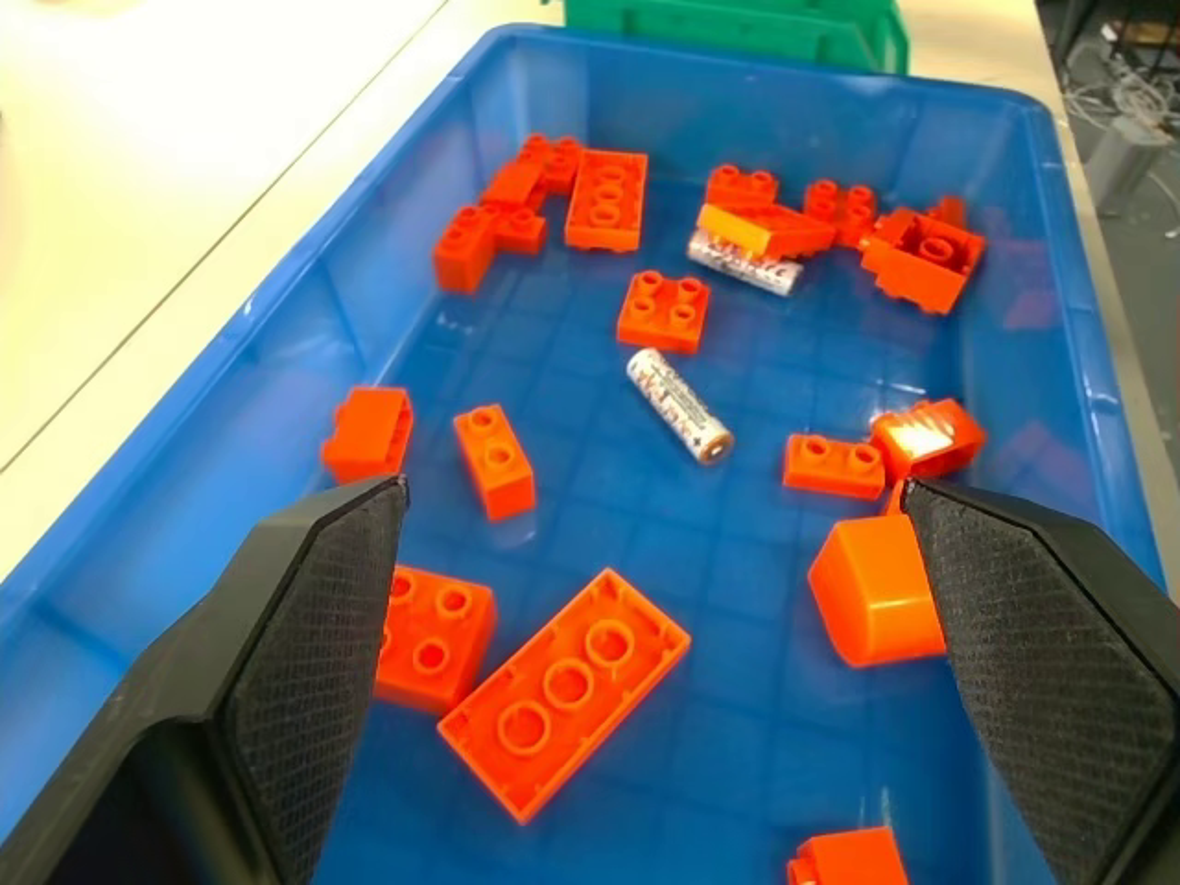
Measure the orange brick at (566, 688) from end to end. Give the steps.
Physical size ≈ 6.0 cm
Opposite edges: (478, 777), (652, 604)
Apparent size = sqrt((652 - 478)^2 + (777 - 604)^2) = 245 px
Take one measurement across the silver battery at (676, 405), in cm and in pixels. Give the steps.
Physical size ≈ 4.7 cm
Opposite edges: (633, 356), (722, 457)
Apparent size = sqrt((722 - 633)^2 + (457 - 356)^2) = 135 px
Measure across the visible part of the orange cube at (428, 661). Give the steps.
Physical size ≈ 3.3 cm
Opposite edges: (417, 707), (449, 578)
Apparent size = sqrt((449 - 417)^2 + (707 - 578)^2) = 133 px
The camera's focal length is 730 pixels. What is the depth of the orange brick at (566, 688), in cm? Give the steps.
Distance from the camera = focal length * physical size / apparent size = 730 * 6.0 / 245 = 17.9 cm
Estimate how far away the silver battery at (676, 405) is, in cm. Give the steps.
Distance from the camera = focal length * physical size / apparent size = 730 * 4.7 / 135 = 25.4 cm
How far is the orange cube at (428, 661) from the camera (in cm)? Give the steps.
Distance from the camera = focal length * physical size / apparent size = 730 * 3.3 / 133 = 18.1 cm
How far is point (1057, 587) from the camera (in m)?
0.069
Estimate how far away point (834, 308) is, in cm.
28.8
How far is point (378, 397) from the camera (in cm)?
23.9
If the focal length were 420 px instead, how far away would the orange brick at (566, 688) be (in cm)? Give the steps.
Distance from the camera = focal length * physical size / apparent size = 420 * 6.0 / 245 = 10.3 cm
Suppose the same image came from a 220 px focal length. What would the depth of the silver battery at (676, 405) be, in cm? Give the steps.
Distance from the camera = focal length * physical size / apparent size = 220 * 4.7 / 135 = 7.7 cm
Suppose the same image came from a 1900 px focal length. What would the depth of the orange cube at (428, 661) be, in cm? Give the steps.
Distance from the camera = focal length * physical size / apparent size = 1900 * 3.3 / 133 = 47.1 cm
